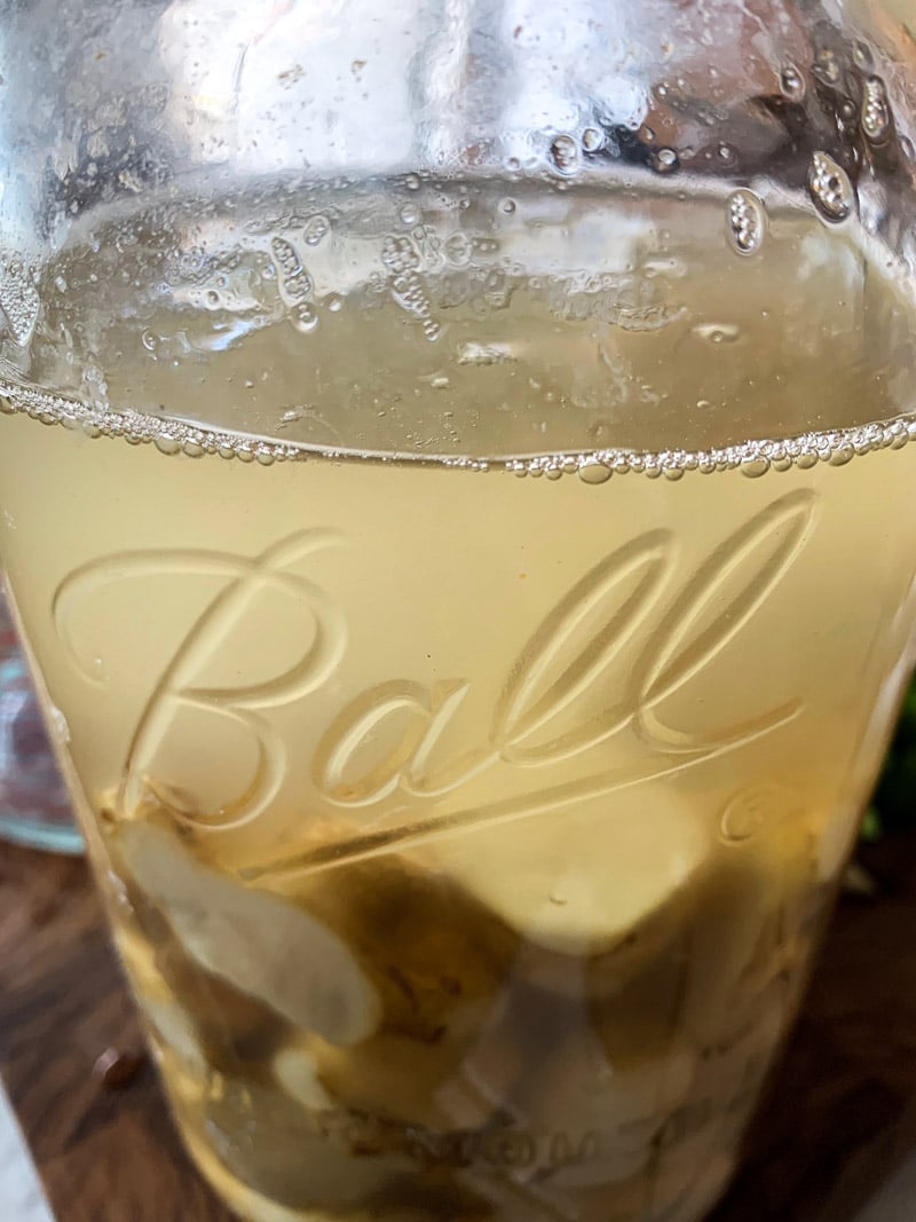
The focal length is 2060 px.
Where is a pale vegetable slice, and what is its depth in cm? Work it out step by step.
Position in the image: (582, 868)
Edges: (464, 885), (709, 845)
Size in pixels = sqrt((709 - 464)**2 + (885 - 845)**2) = 248 px
True size ~ 2.5 cm
Distance from the camera = focal length * true size / size in pixels = 2060 * 2.5 / 248 = 20.8 cm
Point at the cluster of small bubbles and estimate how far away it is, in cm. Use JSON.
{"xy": [290, 272], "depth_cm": 22.6}
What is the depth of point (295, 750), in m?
0.208
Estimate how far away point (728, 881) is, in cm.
21.9
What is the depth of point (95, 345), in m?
0.212
